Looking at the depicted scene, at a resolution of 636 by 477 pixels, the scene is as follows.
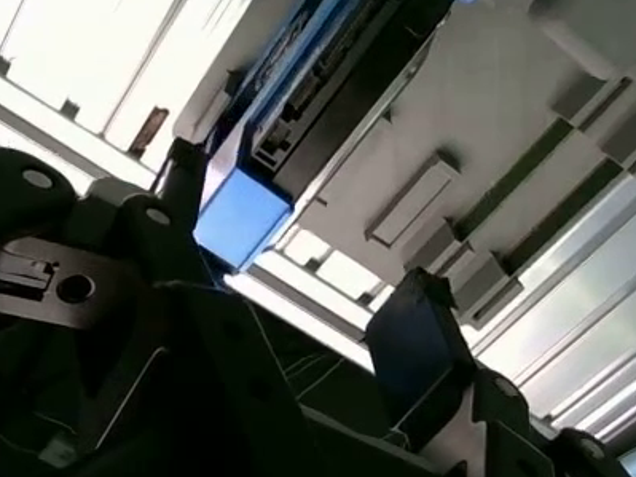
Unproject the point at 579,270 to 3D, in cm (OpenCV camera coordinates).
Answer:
(15.0, 1.9, 38.1)

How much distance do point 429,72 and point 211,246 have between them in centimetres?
17.6

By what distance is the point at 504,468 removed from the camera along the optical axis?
92 millimetres

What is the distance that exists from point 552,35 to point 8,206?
5.93 inches

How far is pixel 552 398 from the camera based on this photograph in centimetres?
42.5

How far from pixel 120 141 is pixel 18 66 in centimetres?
6.2

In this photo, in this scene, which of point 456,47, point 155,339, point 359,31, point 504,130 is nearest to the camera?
point 155,339

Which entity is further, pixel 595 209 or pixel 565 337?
pixel 565 337

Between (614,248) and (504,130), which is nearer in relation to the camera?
(504,130)

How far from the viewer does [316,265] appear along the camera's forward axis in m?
0.374

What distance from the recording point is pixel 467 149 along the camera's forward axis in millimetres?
336

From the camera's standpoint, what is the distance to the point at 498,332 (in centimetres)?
39.9

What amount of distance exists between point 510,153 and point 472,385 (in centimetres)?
24.0

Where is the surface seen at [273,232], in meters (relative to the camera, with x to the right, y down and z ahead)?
(-0.013, -0.002, 0.184)

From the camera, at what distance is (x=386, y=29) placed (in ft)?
0.540

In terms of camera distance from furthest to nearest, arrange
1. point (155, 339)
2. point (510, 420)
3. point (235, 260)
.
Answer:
point (235, 260) → point (510, 420) → point (155, 339)

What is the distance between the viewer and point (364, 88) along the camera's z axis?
17.1 cm

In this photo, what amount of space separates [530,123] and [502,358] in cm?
15.3

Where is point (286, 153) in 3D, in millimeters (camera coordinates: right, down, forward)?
(-9, -23, 177)

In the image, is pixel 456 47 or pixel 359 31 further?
pixel 456 47

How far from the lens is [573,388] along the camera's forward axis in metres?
0.422

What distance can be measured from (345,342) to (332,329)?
0.042 ft

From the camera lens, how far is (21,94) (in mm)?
316
